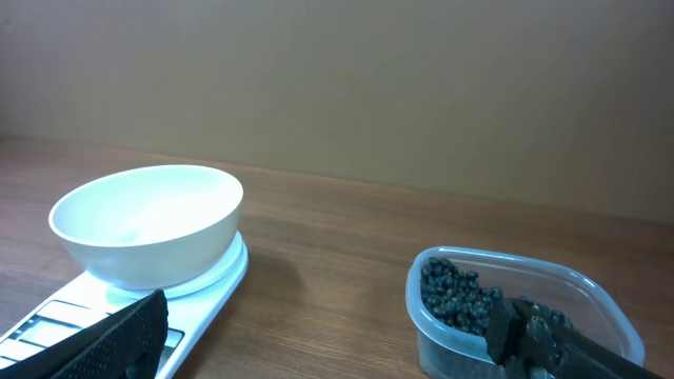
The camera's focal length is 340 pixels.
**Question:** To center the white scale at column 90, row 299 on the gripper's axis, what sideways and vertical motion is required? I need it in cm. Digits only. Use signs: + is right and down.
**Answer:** -22.6, 15.2

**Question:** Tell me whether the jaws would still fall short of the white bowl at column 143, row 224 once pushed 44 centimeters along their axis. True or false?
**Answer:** false

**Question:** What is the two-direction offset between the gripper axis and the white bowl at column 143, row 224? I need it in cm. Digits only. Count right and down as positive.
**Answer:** -21.9, 12.8

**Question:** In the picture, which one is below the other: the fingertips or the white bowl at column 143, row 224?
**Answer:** the fingertips

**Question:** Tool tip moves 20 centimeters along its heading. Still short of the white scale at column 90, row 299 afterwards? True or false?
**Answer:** false

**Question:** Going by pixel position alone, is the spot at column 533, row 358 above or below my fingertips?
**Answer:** below

